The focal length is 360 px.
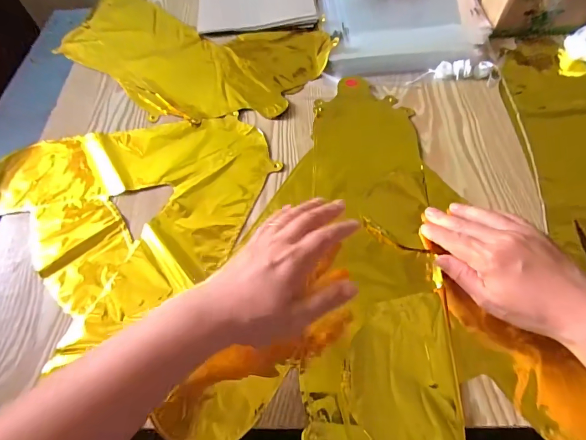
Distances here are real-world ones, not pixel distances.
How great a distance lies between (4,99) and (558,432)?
832 mm

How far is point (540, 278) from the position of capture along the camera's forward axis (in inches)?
11.22

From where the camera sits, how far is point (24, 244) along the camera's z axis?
401 mm

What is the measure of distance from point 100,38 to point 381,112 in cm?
49.7

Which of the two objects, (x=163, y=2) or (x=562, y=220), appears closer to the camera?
(x=562, y=220)

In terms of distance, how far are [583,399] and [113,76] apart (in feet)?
2.21

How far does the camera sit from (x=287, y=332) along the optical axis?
27.3cm

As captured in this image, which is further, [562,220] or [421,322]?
[562,220]

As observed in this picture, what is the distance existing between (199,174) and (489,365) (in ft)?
1.17

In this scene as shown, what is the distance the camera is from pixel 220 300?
0.872 ft

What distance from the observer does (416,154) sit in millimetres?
432

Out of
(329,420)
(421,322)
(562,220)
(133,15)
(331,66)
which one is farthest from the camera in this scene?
(133,15)

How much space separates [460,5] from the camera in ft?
2.03

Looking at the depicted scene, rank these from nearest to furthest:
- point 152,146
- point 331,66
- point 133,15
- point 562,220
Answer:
point 562,220
point 152,146
point 331,66
point 133,15

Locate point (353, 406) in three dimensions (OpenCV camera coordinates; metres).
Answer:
(0.049, 0.151, 0.300)

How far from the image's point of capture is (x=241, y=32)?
1.960 ft

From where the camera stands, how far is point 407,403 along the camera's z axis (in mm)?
297

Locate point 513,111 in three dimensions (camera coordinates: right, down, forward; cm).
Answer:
(28.1, -13.8, 45.9)

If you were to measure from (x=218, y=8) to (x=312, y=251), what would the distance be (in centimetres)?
54.1

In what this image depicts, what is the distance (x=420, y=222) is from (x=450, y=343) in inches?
4.90

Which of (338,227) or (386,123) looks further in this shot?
(386,123)

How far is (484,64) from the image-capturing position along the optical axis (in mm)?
491

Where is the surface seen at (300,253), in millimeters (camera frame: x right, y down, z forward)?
(6, 26, 284)
